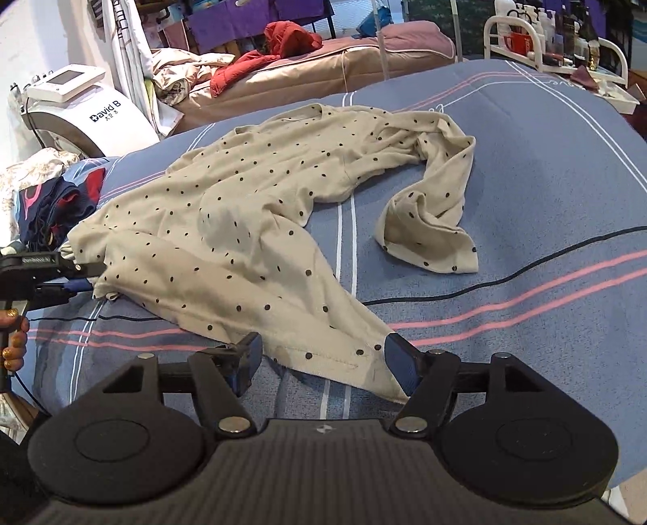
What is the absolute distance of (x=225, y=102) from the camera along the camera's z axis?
1133mm

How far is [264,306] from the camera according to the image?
0.189 meters

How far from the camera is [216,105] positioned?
1.143 m

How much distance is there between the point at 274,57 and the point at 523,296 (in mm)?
1330

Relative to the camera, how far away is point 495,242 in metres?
0.203

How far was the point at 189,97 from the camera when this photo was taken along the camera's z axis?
112.3cm

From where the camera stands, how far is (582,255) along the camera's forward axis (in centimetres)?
14.9

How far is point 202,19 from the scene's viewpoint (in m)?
1.523

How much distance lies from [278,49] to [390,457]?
1.447 m

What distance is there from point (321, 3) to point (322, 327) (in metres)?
2.178

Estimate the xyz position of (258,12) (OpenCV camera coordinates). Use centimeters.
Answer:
(-45.5, -171.6, 151.2)

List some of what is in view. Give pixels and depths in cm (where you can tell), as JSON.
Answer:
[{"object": "white machine", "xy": [77, 113]}, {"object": "blue striped bedspread", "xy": [545, 201], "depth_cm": 19.0}]

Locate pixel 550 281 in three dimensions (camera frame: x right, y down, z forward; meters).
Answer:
(0.147, 0.012, 0.156)

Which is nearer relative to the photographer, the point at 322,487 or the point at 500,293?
the point at 322,487

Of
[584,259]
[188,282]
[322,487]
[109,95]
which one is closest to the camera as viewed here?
[322,487]

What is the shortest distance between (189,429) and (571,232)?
0.240m

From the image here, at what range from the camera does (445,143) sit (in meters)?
0.287

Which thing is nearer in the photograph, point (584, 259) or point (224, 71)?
point (584, 259)
